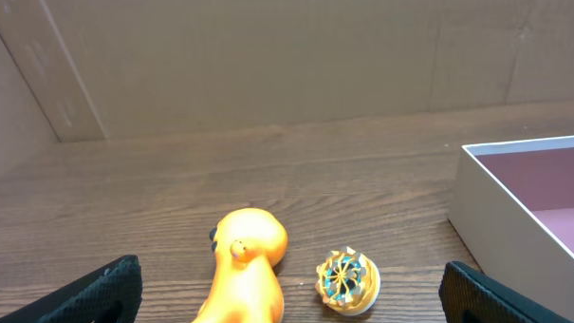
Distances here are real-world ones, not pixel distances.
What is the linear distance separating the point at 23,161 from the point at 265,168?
0.49 m

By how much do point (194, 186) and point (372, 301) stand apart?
302 millimetres

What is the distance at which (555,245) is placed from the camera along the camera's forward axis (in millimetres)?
186

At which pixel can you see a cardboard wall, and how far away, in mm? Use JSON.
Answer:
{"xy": [273, 58], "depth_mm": 551}

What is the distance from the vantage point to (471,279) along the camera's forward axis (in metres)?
0.08

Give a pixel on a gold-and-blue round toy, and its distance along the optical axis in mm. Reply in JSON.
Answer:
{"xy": [348, 281], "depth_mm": 246}

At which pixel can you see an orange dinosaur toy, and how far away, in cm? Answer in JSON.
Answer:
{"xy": [246, 271], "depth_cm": 22.5}

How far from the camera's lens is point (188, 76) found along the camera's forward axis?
1.884 ft

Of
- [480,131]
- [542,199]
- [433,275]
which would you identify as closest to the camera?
[433,275]

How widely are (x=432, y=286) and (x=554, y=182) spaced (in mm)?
178

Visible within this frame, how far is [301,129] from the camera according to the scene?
1.911 feet

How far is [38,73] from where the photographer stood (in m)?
0.59

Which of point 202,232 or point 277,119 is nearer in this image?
point 202,232

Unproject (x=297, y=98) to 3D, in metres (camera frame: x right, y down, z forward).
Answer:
(0.020, -0.120, 0.586)

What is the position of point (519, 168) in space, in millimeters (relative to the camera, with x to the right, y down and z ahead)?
(233, 7, 301)

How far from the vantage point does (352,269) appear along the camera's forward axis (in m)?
0.25

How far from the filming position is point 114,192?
0.47 metres

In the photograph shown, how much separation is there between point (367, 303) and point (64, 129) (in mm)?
689

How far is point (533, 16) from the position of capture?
501mm

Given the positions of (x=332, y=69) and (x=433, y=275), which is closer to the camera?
(x=433, y=275)
